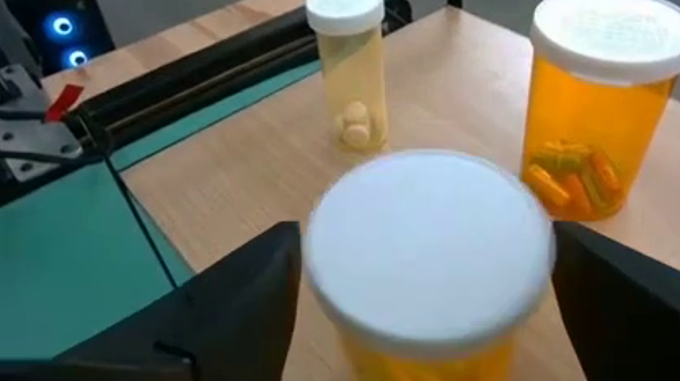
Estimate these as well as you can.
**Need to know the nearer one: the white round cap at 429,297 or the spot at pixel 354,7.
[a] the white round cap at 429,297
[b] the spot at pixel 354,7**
a

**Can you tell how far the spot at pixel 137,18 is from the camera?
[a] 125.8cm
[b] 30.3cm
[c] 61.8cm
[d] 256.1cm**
d

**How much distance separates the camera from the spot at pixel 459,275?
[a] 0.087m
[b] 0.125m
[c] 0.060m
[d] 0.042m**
a

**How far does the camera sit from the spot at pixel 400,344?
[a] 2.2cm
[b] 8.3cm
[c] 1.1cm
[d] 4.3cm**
b

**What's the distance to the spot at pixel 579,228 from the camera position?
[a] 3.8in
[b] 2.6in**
a

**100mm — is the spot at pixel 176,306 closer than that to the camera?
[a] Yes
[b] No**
a

